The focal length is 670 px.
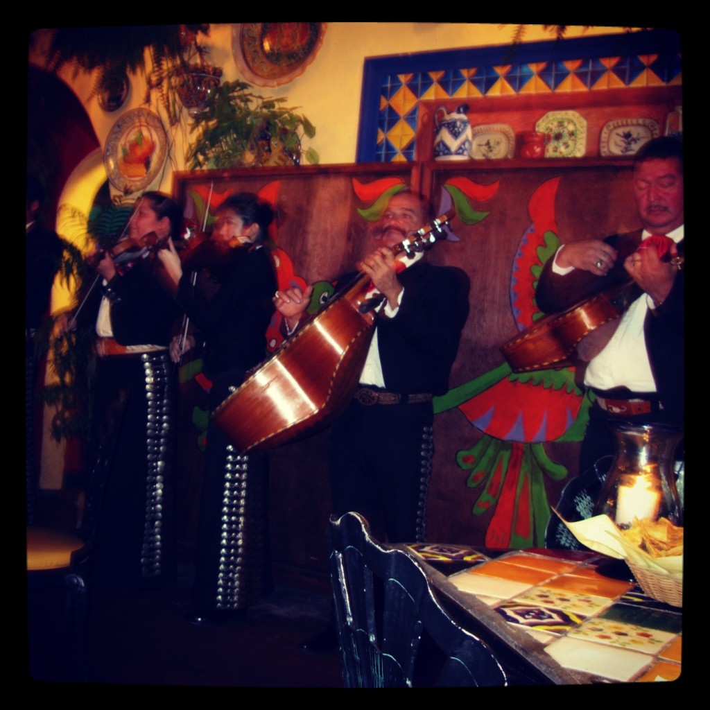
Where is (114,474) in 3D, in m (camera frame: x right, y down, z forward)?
(-0.96, 0.48, 2.64)

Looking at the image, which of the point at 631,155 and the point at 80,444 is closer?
the point at 631,155

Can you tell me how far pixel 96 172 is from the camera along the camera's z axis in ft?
10.0

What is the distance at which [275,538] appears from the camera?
2.70 m

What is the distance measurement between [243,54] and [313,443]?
1.62 m

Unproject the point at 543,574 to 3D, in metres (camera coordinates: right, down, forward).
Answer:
(0.30, 0.35, 1.06)

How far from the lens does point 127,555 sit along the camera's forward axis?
264 cm

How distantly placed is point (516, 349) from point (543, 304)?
0.87 ft

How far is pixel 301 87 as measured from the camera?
2.68 meters

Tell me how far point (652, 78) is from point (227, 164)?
1.64m

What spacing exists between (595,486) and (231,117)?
210cm

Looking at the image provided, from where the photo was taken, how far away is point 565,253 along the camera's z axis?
2258 mm

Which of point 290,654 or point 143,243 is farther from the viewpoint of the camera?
point 143,243

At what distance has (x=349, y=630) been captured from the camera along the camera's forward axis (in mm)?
1000

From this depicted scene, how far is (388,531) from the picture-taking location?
215cm

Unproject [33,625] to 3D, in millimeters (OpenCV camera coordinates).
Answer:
(-975, 819, 2020)

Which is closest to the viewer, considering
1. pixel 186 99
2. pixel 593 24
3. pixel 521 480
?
pixel 593 24

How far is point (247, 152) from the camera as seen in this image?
9.11 ft

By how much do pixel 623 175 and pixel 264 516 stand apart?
1.73m

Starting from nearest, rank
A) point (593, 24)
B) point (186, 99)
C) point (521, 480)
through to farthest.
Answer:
1. point (593, 24)
2. point (521, 480)
3. point (186, 99)

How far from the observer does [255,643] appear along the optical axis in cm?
215

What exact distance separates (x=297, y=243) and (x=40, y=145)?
1077 mm

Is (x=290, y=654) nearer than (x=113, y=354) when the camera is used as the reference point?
Yes
